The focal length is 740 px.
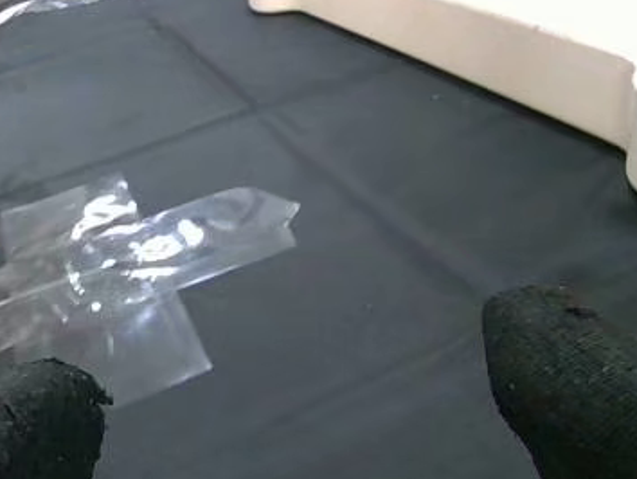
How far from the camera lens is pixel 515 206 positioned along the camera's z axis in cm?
25.9

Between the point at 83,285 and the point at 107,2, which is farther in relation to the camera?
the point at 107,2

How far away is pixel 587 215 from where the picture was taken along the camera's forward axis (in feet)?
0.808

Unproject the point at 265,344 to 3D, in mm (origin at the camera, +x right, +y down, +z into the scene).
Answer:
(-16, 32, 221)

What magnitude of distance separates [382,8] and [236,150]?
11.4 centimetres

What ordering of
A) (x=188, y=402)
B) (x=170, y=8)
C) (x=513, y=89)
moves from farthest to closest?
(x=170, y=8) > (x=513, y=89) > (x=188, y=402)

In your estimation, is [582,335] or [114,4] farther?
[114,4]

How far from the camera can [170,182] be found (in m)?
0.324

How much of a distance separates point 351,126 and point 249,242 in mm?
93

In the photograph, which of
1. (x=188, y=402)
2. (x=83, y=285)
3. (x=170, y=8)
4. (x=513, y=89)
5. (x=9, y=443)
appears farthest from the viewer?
(x=170, y=8)

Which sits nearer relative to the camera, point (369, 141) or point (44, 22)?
point (369, 141)

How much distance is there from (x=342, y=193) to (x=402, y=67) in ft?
0.387

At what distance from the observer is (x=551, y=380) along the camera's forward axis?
84 mm

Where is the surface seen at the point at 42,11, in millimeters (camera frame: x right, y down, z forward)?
(-234, -192, 626)

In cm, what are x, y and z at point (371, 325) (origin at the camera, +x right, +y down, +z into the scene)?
(1.6, 2.6, 22.0)

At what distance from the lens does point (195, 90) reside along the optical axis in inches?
16.14

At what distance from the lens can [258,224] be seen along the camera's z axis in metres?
0.281

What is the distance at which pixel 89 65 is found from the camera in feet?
1.571

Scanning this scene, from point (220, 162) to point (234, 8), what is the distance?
233mm

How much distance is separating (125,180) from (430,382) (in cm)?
19.3

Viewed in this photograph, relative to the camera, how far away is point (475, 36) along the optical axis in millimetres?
329

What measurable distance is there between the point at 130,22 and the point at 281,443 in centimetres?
43.6

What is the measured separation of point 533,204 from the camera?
25.8 centimetres
